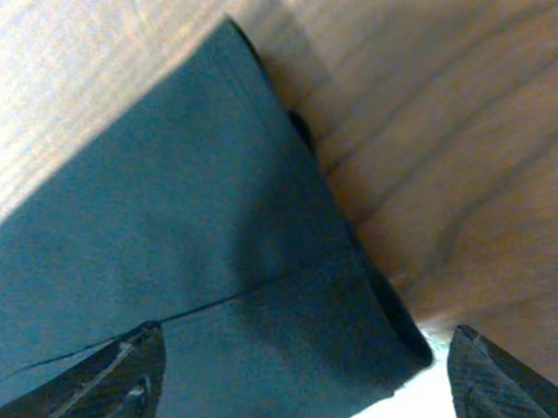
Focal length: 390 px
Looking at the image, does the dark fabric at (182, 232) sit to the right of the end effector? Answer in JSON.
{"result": false}

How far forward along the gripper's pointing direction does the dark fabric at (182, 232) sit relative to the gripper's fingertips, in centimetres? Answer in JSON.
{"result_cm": 6.0}

